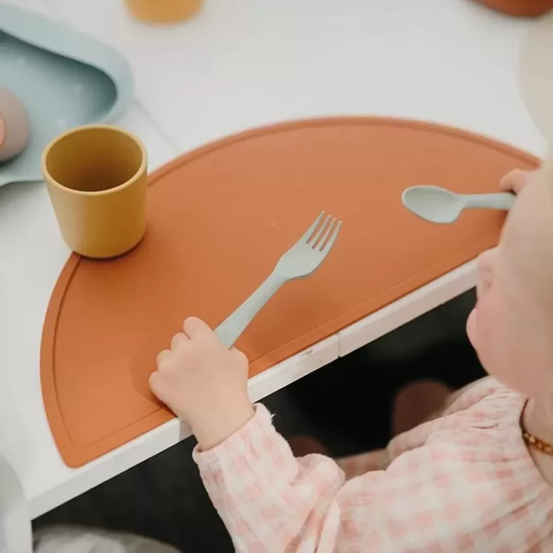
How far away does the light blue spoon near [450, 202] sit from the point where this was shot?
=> 30.1 inches.
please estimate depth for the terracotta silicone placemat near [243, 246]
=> 29.8 inches.
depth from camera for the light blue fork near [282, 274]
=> 28.3 inches.
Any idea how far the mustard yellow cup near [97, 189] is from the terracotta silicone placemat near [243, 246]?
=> 4.4 inches.
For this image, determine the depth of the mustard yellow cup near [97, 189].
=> 29.3 inches.
